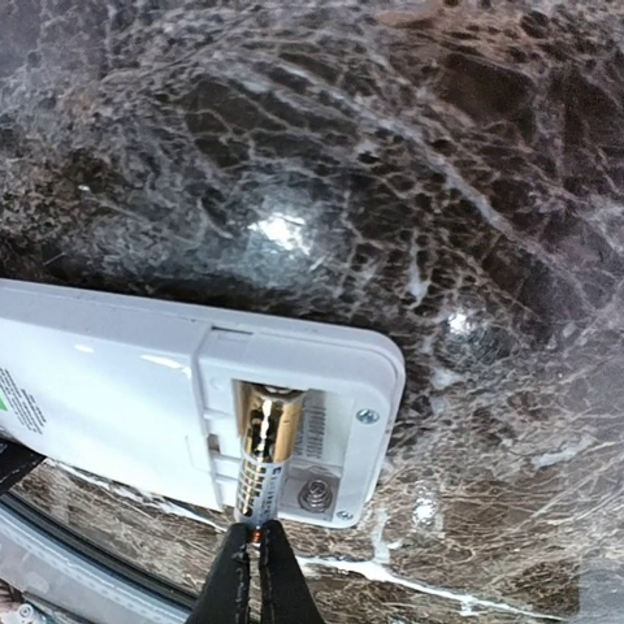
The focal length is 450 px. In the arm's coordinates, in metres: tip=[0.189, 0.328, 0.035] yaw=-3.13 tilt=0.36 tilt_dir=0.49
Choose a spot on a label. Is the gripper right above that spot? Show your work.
Label: at (7, 395)
Where the gripper would land: (270, 497)
Offset right in the image: about -0.070 m
Offset up in the image: about 0.020 m
Image right, in the arm's axes = (cos(yaw), sin(yaw)) = (cos(-3.13), sin(-3.13)) = (-1.000, -0.012)
Image up, in the arm's axes = (-sin(yaw), cos(yaw)) = (0.012, -1.000)
Move = offset right * image right + offset up * image up = -0.070 * (-1.000, -0.012) + 0.020 * (0.012, -1.000) = (0.070, -0.019) m
New position = tip + move = (0.189, 0.328) + (0.070, -0.019) = (0.259, 0.309) m
Length of the move = sqrt(0.070^2 + (-0.019)^2) = 0.073 m
Lined up (within 0.02 m)? 0.073 >= 0.02, so no
